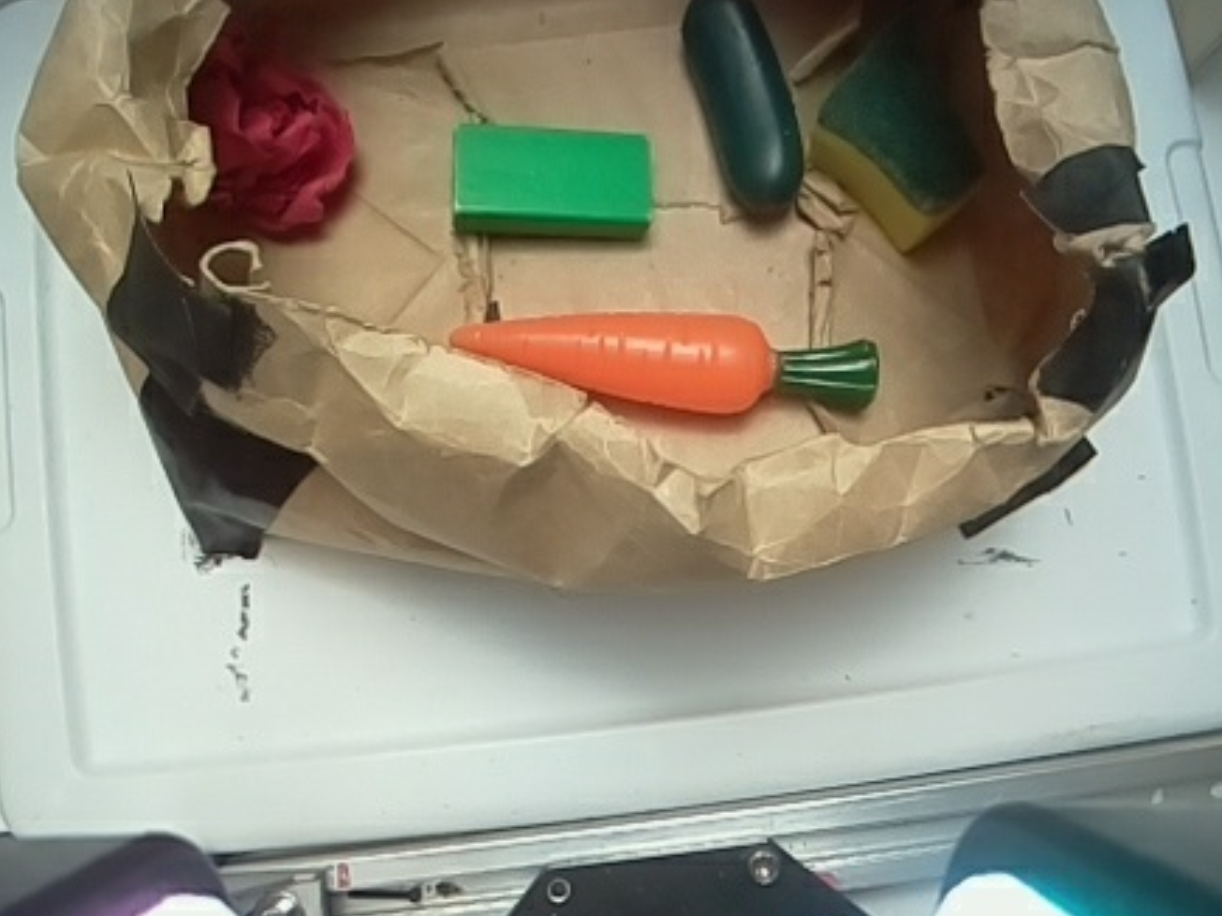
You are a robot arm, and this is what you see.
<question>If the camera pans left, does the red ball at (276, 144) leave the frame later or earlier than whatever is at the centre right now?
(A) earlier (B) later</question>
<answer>B</answer>
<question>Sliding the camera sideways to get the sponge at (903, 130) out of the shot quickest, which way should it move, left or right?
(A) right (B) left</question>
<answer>B</answer>
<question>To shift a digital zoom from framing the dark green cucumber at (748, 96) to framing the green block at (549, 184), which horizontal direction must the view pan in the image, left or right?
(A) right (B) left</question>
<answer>B</answer>
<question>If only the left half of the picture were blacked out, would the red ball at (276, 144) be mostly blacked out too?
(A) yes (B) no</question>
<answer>A</answer>
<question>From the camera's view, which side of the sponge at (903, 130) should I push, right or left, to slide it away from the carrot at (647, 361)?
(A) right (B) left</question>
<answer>B</answer>
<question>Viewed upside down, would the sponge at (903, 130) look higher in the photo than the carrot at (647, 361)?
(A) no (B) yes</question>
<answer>A</answer>
